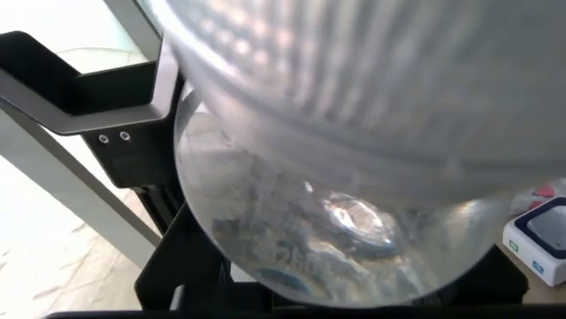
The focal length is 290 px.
If I'm looking through this camera, how far away is the surface at (x=45, y=142) in mm? 803
If I'm looking through this camera, how far away is the surface at (x=77, y=128) in mm? 204
Where along the depth axis is the scanner at (x=540, y=238), counting from the camera in mm? 441
Work out how far the surface at (x=535, y=213) is from the camera's viewpoint. In mm, please. 469
Distance from camera to the surface at (x=28, y=61): does it exceed 100 millimetres? yep
What is the distance between the camera and the surface at (x=137, y=101) in mm? 219
camera to the surface at (x=163, y=151) distance pls
In mm, please. 226
Say the depth of the surface at (x=529, y=245). In mm, please. 441
